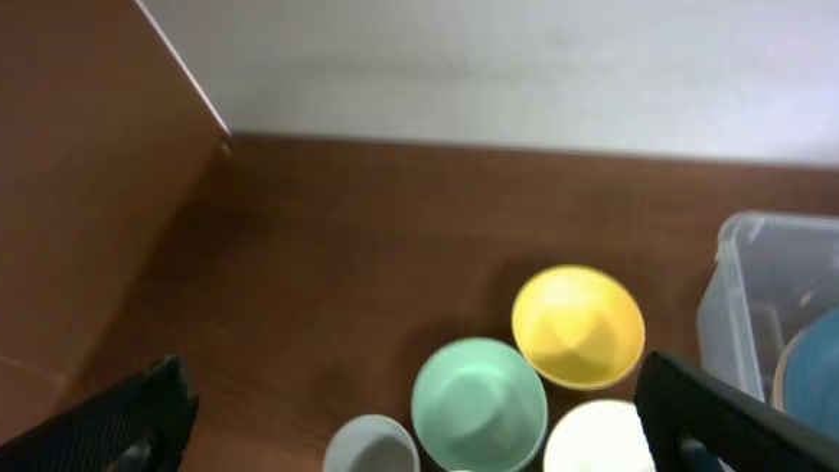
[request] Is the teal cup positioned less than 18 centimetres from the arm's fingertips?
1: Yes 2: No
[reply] 2
